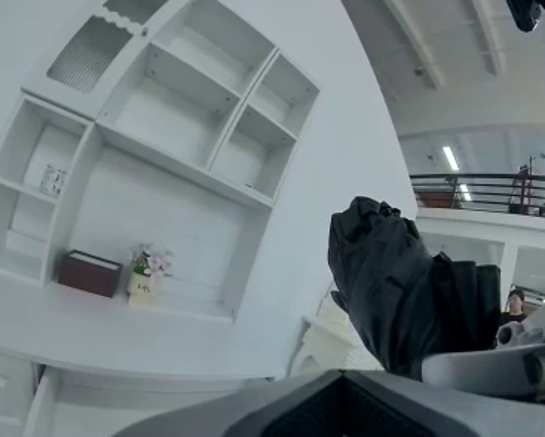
What's the range from the camera to the spot at (241, 97), in cm? A rough figure will do. Say it as you would aloud.
eighty-five centimetres
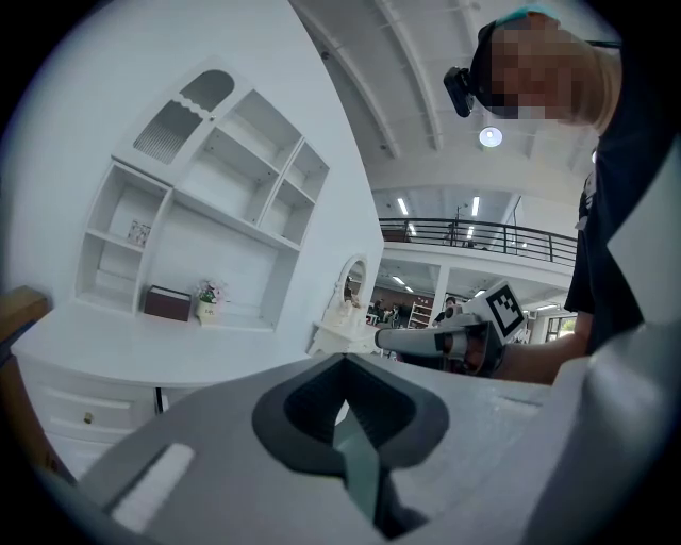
What's the range from the camera to the spot at (289, 368), in cm? A rough figure will do. Say it as you would aloud.
eight centimetres
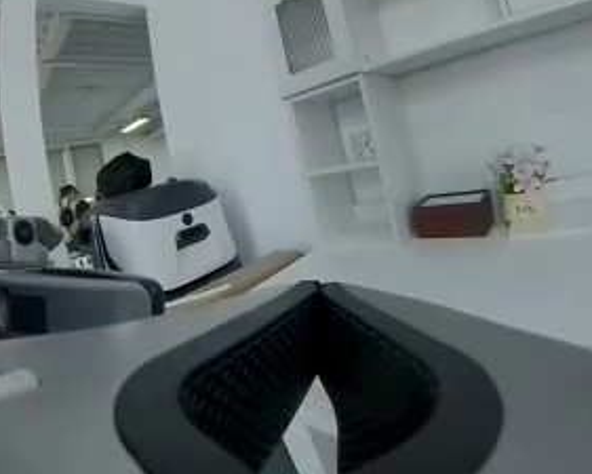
What's the range from the camera to the spot at (146, 60), in cm? A rough figure will do. Say it as you would aloud.
two hundred eighty-seven centimetres
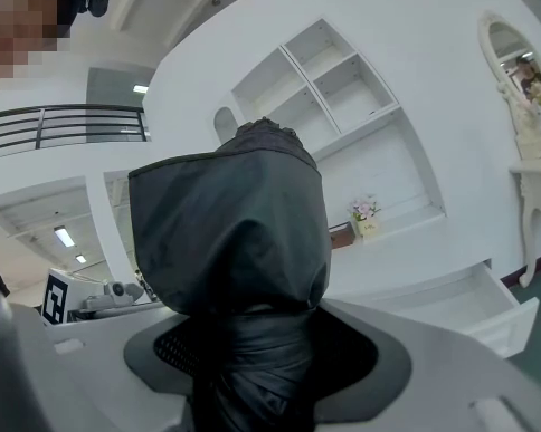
What's the range from the camera to the spot at (200, 112), in cm? A rough figure will do. Say it as you would aloud.
one hundred thirty-seven centimetres
